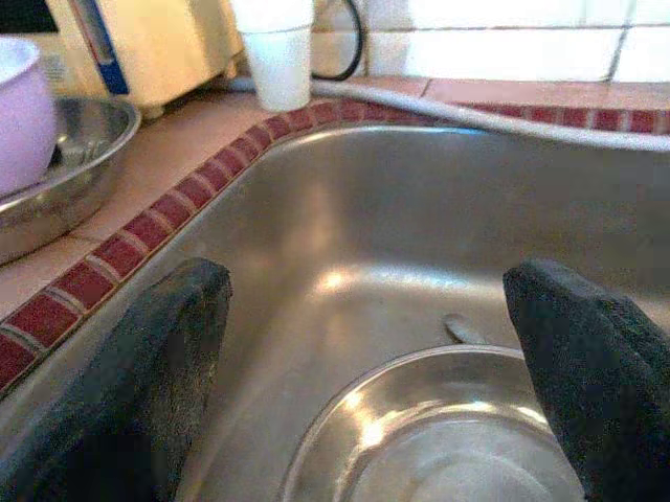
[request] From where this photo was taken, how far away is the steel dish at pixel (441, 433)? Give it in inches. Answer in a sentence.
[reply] The camera is separated from the steel dish at pixel (441, 433) by 8.1 inches.
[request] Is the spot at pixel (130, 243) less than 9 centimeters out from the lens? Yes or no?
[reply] No
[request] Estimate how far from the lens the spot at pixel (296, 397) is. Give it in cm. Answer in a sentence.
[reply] The spot at pixel (296, 397) is at a depth of 27.3 centimeters.
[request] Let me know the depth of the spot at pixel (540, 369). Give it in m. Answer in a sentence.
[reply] From where the picture was taken, the spot at pixel (540, 369) is about 0.083 meters away.
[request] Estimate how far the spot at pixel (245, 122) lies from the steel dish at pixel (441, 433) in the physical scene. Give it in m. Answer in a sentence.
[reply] Measured in 3D, the distance from the steel dish at pixel (441, 433) to the spot at pixel (245, 122) is 0.225 meters.
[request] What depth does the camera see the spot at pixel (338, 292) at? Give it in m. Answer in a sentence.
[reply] The spot at pixel (338, 292) is at a depth of 0.338 meters.
